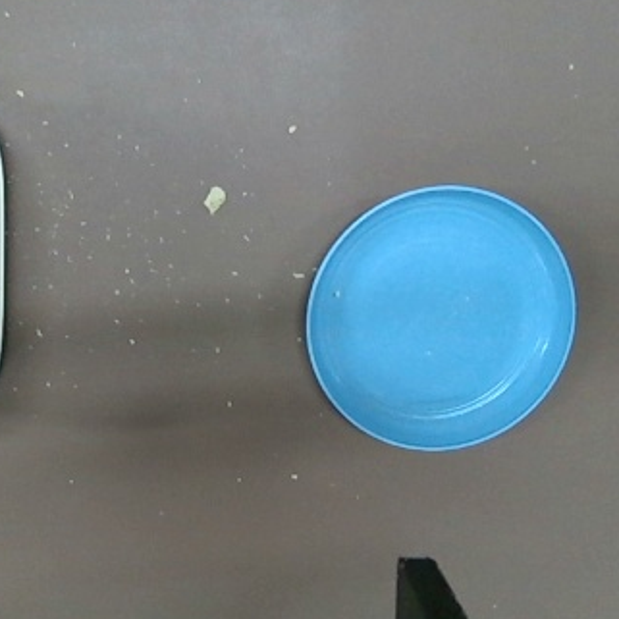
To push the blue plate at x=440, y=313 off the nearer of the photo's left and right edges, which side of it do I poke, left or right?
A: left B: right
A
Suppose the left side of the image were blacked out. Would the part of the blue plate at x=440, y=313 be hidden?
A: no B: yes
A
